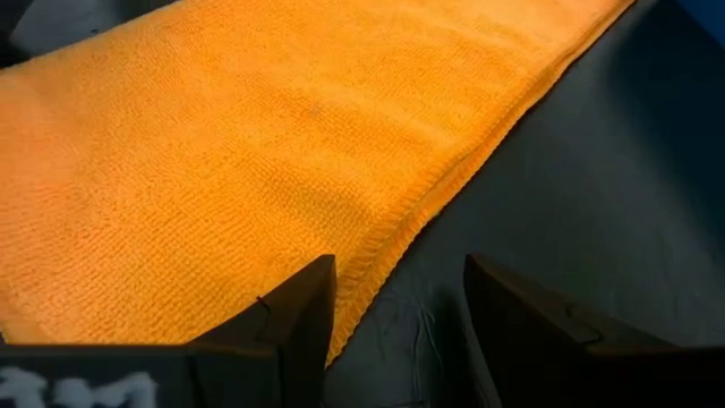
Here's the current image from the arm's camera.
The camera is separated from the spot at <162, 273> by 4.1 in.
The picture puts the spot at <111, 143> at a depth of 4.9 in.
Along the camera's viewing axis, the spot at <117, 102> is 5.3 in out.
